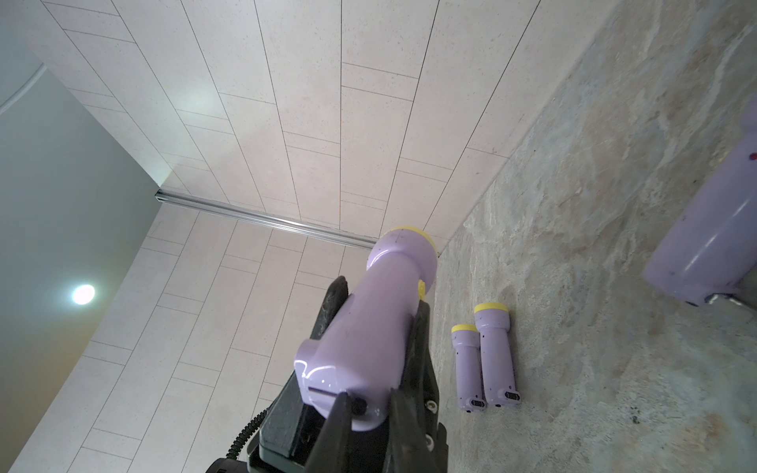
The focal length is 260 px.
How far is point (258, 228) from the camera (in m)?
0.896
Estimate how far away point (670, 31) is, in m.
0.231
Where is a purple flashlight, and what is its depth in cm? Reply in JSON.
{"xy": [353, 362], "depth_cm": 10.0}
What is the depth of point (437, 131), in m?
0.507
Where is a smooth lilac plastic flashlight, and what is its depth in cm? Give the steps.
Location: (493, 316)
Edge pixels: (481, 356), (510, 352)
Apparent span = sqrt((510 - 481)^2 + (356 - 352)^2) = 29 px
Physical span ≈ 3.8 cm
Depth = focal length * physical span / apparent span = 260 * 3.8 / 29 = 34.1 cm
